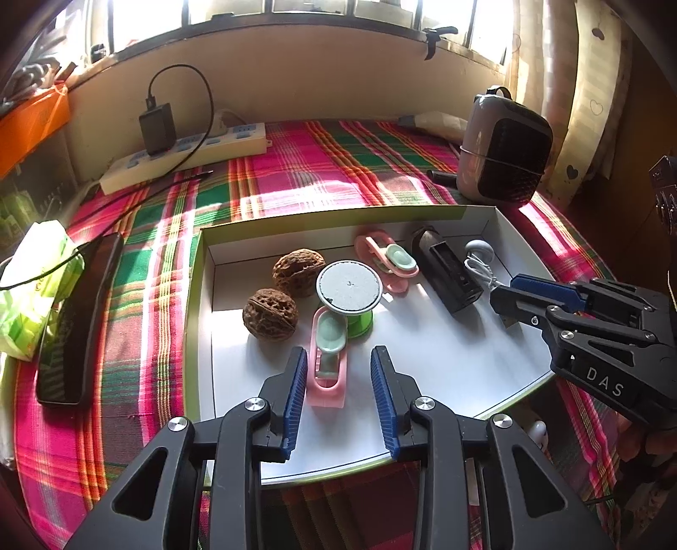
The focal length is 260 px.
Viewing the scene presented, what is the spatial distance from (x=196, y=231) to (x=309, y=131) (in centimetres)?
27.4

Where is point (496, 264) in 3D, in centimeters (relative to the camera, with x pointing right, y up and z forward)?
(14.1, 2.0, 20.1)

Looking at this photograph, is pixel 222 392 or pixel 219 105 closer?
pixel 222 392

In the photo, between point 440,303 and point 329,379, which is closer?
point 329,379

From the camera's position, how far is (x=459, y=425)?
0.218 ft

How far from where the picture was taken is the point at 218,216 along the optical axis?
0.695 feet

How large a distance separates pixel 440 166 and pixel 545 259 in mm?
193

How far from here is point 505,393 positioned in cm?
13.1

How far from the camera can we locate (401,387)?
8.9cm

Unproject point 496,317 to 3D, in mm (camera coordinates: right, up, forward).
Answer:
(117, -22, 167)

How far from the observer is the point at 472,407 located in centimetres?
12.7

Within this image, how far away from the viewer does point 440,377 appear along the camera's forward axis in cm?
13.8

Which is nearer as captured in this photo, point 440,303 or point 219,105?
point 440,303

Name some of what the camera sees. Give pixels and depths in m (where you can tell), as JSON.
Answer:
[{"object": "grey heater", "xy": [504, 148], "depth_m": 0.203}, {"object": "black phone", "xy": [76, 322]}, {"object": "white shallow box", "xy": [444, 360], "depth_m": 0.145}, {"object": "charger", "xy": [158, 129], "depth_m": 0.234}, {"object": "green tissue pack", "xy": [30, 292]}]

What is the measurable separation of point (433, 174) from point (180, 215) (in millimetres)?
288

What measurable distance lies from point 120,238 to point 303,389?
0.22 m

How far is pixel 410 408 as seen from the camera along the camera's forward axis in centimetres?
7.7

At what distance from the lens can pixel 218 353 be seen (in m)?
0.13
